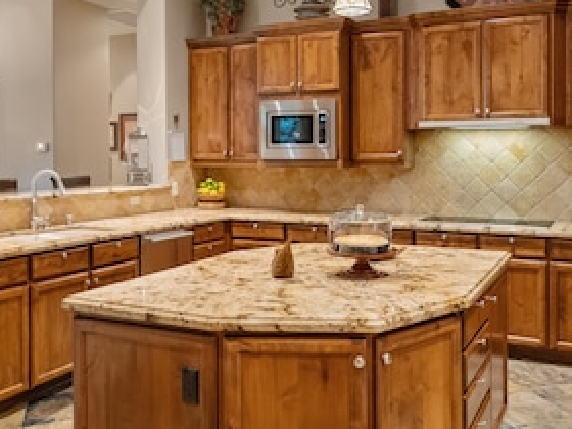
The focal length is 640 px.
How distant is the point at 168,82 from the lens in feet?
18.0

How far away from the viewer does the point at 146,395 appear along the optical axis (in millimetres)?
2059

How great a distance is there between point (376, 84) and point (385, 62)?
7.1 inches

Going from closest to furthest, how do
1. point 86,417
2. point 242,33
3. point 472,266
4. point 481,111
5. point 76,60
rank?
point 86,417 < point 472,266 < point 481,111 < point 242,33 < point 76,60

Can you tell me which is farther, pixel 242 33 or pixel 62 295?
pixel 242 33

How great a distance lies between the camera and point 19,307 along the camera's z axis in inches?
137

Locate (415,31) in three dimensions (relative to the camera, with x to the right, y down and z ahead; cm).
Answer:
(98, -138, 479)

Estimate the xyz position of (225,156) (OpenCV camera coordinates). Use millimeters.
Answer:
(-526, -513, 5597)

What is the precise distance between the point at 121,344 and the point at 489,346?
4.89 ft

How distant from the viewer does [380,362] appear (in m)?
1.93

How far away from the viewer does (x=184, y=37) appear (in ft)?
18.5

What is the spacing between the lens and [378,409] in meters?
1.92

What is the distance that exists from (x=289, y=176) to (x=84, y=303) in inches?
147

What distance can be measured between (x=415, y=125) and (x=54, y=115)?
349 centimetres

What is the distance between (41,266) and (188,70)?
2681 millimetres

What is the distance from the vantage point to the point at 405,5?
200 inches

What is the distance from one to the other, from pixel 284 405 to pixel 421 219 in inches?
123

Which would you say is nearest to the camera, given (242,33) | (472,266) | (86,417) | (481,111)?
(86,417)

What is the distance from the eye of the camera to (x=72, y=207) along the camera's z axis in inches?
182

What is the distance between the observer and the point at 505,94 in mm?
4493

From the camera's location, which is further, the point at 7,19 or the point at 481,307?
the point at 7,19

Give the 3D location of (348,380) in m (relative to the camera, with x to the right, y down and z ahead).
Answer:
(0.18, 0.49, 1.91)

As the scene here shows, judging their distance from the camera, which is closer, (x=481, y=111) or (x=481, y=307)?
(x=481, y=307)
